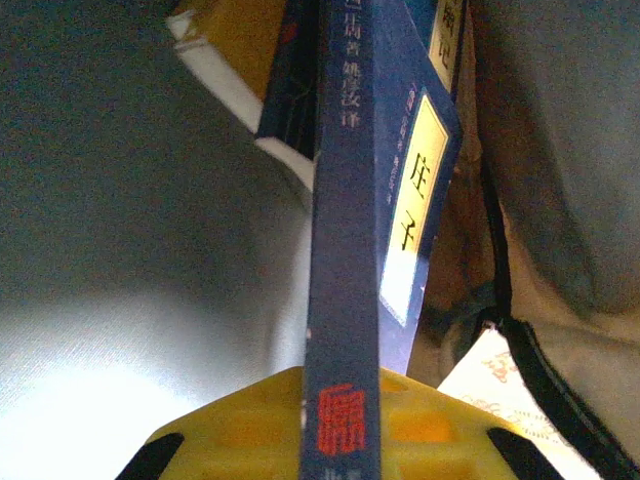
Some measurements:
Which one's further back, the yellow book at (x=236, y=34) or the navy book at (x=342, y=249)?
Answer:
yellow book
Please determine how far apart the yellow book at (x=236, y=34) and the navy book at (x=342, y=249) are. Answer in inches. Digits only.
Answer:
3
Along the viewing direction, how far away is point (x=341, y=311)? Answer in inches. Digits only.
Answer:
2
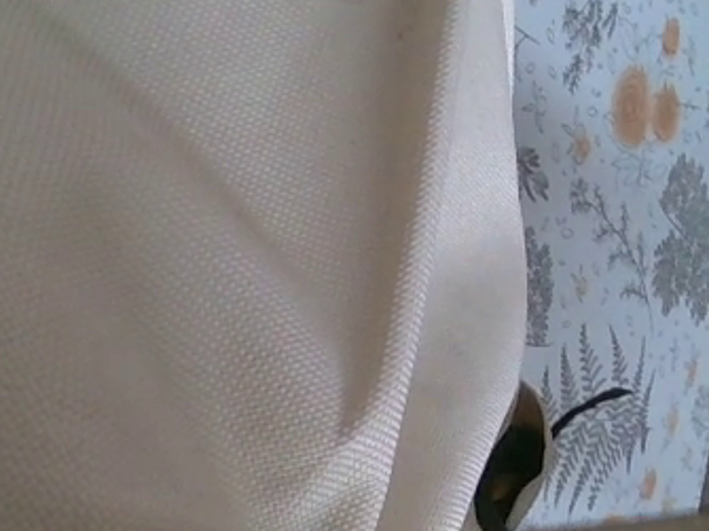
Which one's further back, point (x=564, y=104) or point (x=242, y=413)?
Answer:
point (x=564, y=104)
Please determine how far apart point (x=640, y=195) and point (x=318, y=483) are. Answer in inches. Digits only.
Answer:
15
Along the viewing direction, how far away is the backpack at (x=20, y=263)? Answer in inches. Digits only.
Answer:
3
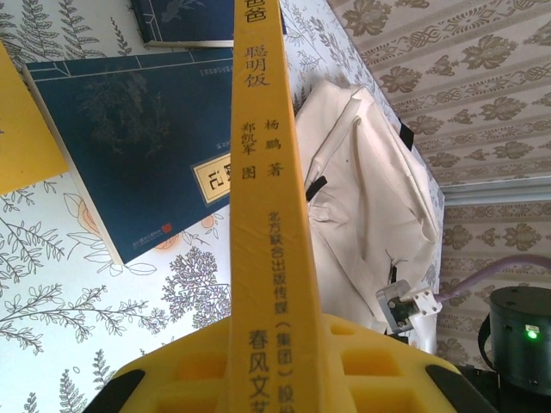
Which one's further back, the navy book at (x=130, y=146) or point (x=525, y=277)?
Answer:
point (x=525, y=277)
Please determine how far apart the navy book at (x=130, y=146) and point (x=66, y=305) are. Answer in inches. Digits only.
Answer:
4
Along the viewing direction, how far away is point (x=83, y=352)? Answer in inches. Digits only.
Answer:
8
